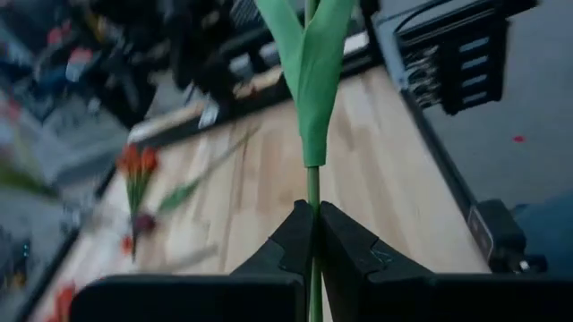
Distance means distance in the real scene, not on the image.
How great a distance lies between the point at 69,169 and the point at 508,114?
420.4cm

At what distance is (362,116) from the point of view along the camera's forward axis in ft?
1.696

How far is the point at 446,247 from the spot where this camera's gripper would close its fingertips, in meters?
0.269

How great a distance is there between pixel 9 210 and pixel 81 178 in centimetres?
98.0

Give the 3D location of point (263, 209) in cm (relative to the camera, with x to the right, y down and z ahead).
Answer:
(-4.0, 7.3, 46.2)

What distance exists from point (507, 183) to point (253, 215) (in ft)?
4.006

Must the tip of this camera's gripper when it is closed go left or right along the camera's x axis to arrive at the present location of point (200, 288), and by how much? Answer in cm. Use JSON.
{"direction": "left", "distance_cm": 2.1}

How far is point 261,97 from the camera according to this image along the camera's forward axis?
26.43 inches

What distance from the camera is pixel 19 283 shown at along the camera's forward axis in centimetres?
222.3

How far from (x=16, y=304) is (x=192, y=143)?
44.6 cm

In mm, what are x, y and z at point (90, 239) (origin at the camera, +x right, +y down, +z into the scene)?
(-418, 160, 605)

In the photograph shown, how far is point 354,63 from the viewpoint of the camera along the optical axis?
61.5cm

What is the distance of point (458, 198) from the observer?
0.346 metres

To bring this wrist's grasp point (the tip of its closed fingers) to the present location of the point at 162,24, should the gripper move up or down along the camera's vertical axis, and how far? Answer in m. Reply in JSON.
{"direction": "up", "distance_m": 0.170}

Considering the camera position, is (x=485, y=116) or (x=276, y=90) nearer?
(x=276, y=90)

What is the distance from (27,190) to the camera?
1.364ft

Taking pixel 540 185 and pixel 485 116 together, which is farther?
pixel 485 116

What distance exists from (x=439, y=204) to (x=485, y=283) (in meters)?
0.354

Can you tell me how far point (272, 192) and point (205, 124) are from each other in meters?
0.321

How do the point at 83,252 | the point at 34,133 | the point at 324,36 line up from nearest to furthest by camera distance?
1. the point at 324,36
2. the point at 83,252
3. the point at 34,133

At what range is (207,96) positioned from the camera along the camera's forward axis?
66.2cm

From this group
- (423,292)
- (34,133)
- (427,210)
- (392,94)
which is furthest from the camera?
(34,133)

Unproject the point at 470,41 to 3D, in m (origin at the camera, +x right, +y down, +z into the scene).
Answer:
(0.349, -0.236, 0.553)

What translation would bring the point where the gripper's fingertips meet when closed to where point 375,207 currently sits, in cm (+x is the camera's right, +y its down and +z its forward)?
(10.4, 3.8, 27.4)

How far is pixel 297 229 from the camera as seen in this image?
0.264ft

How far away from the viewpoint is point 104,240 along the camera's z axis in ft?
1.851

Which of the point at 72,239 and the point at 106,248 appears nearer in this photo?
the point at 106,248
